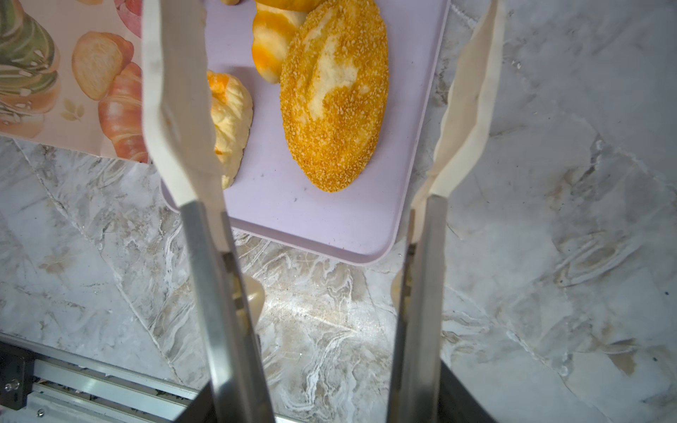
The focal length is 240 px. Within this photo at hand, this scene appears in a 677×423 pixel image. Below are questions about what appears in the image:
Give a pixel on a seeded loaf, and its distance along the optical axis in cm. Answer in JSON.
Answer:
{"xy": [333, 109], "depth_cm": 19.3}

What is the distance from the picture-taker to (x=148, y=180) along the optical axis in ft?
0.949

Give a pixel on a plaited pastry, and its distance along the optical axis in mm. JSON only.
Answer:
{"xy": [231, 121], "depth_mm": 228}

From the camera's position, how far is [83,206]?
0.307 meters

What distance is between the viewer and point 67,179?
312 millimetres

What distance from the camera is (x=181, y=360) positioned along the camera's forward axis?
28.0 centimetres

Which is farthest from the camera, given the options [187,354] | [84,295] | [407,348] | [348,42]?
[84,295]

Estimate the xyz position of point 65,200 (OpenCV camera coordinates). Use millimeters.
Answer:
(-355, -12, 313)

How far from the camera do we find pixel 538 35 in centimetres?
21.6

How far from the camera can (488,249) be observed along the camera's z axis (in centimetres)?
22.2

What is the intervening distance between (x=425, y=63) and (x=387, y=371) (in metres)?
0.287

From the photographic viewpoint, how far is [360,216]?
0.787 feet

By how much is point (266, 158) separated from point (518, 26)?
0.270 meters

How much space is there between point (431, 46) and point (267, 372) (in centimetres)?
35.7

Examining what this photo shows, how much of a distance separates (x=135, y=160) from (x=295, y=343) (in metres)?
0.258

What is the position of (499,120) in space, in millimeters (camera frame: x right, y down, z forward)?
(155, -78, 221)

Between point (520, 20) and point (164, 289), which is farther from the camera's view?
point (164, 289)

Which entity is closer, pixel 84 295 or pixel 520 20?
pixel 520 20

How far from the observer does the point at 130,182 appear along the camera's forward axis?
0.294m

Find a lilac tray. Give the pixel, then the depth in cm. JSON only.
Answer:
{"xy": [311, 226], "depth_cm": 24.9}
